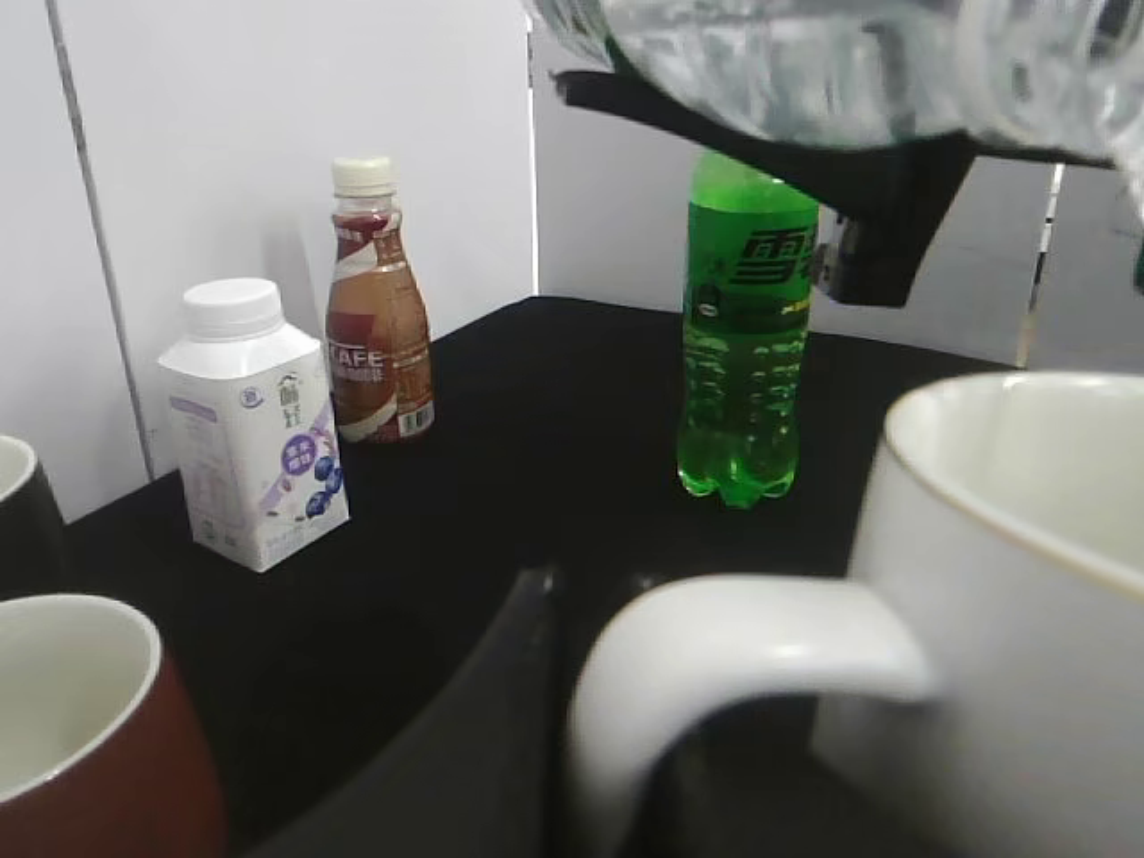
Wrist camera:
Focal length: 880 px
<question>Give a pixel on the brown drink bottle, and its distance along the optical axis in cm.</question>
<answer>(x=378, y=304), 49.1 cm</answer>
